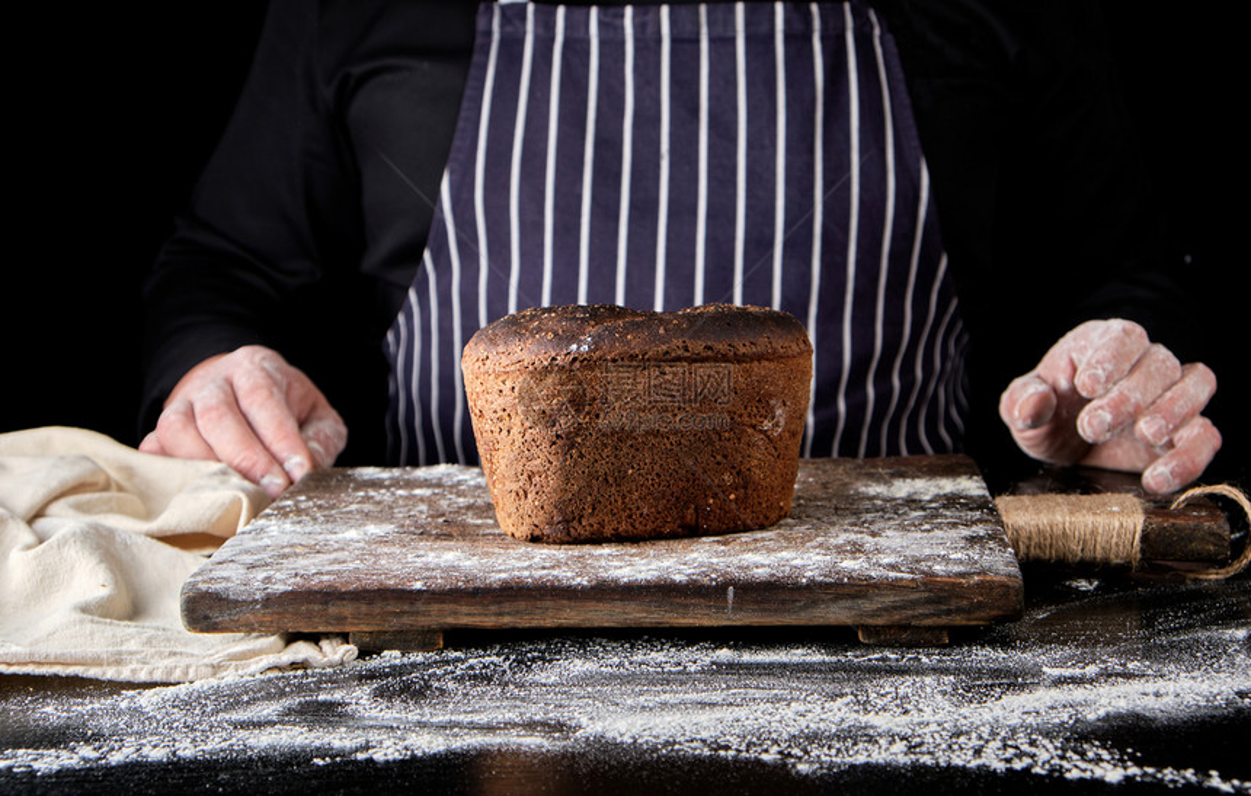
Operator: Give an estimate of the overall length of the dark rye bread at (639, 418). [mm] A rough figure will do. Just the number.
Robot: 182
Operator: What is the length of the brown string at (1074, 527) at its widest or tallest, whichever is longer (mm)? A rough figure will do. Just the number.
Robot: 77
